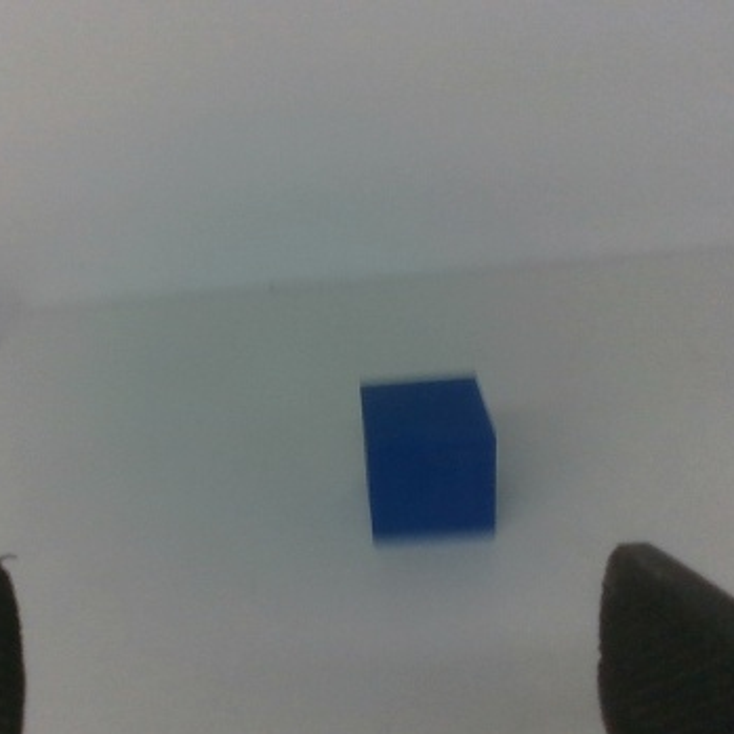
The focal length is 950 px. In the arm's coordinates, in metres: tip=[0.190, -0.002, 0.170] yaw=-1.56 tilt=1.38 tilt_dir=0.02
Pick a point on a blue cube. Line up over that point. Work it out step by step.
Blue cube: at (425, 455)
Where the gripper would land: below the image
Gap right in the image ≈ 0.042 m
Gap up in the image ≈ 0.213 m
Image right, in the arm's axes = (cos(yaw), sin(yaw)) = (cos(-1.56), sin(-1.56)) = (0.011, -1.000)
Image up, in the arm's axes = (-sin(yaw), cos(yaw)) = (1.000, 0.011)
Move = gap right × image right + gap up × image up = 0.042 × (0.011, -1.000) + 0.213 × (1.000, 0.011) = (0.213, -0.040) m
Target = tip + move = (0.190, -0.002) + (0.213, -0.040) = (0.403, -0.042) m
Distance to move = √(0.213² + (-0.040)²) = 0.217 m
Lined up to begin with (within 0.02 m)? 0.217 ≥ 0.02, so no
